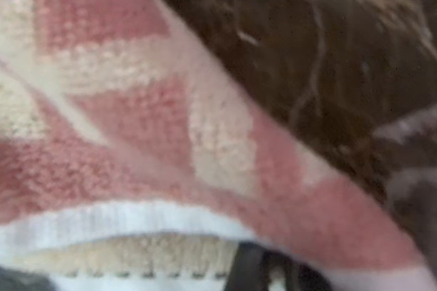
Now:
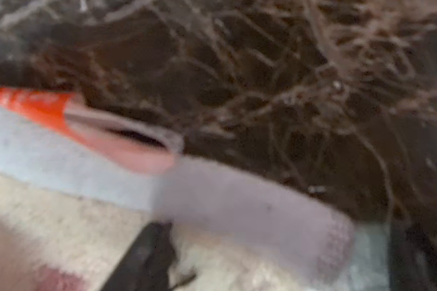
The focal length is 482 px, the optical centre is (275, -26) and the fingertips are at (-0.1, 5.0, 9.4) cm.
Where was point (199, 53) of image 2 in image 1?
out of view
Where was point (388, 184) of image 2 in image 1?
[315, 69]
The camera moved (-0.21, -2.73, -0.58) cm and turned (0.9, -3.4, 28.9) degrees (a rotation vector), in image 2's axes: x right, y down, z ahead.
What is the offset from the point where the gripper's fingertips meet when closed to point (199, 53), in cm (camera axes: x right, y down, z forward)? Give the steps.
Match in image 1: out of view, so can't triangulate
Estimated depth: about 8.9 cm
Right of the camera = (x - centre x) * depth / focal length = (199 - 275) * 8.9 / 482 = -1.4 cm
Down from the camera = (y - centre y) * depth / focal length = (53 - (-26)) * 8.9 / 482 = 1.5 cm
Offset = (right, down, depth) - fingertips = (-1.4, 1.5, 8.9) - (-0.1, 5.0, 9.4) = (-1.3, -3.5, -0.5) cm
Between the fingers? no
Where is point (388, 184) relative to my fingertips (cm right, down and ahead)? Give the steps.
Match in image 1: (315, 69)
Lens distortion: small
Without the rotation = (315, 69) rotated by (-0.9, 3.4, -28.9) degrees = (386, 39)
Disparity in y = 39 - 184 = -145 px
Pixels from centre = 39 - (-26) = 65 px
Depth = (focal length * move down - pixels from centre * move ahead) / disparity = (482 * (-2.73) - 65 * (-0.58)) / (-145) = (-1315.86 - (-37.7)) / (-145) = -1278.16 / (-145) = 8.8 cm
Right of the camera: about 2.1 cm
Down from the camera: about 3.6 cm
Offset = (right, down, depth) - fingertips = (2.1, 3.6, 8.8) - (-0.1, 5.0, 9.4) = (2.2, -1.4, -0.6) cm
Between the fingers? maybe
